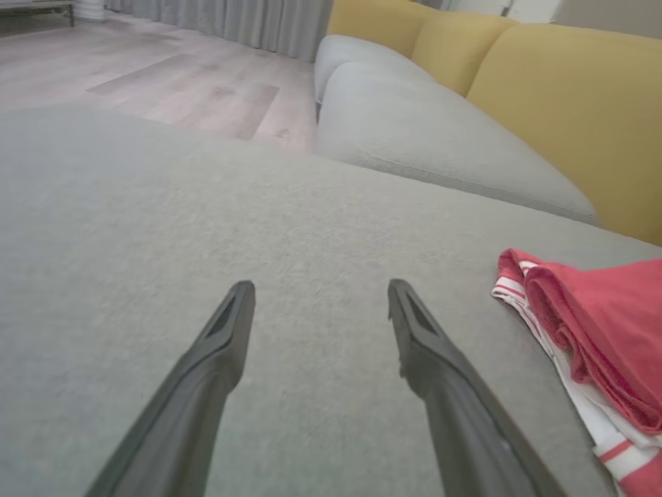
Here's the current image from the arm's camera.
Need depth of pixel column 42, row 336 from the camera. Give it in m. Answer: 0.148
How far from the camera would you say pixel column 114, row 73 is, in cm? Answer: 162.3
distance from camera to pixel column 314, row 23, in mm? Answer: 3173
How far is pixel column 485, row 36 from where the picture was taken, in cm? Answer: 149.3
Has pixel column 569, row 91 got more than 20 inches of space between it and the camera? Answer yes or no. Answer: Yes
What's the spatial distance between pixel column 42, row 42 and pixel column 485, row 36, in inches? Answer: 89.9
